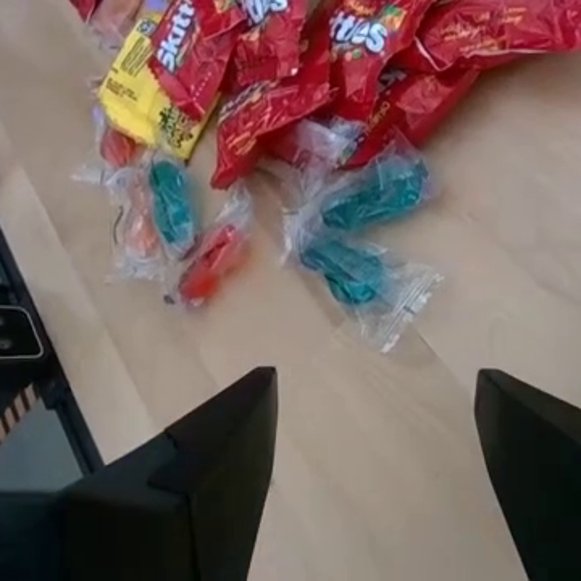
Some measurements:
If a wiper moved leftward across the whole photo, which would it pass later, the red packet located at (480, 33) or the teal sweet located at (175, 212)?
the teal sweet

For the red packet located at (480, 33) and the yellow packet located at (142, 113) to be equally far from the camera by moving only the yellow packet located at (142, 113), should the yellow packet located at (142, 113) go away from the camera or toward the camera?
toward the camera

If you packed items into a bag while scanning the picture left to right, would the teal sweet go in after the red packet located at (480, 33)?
no

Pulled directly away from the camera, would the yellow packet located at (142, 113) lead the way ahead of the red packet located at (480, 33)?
yes

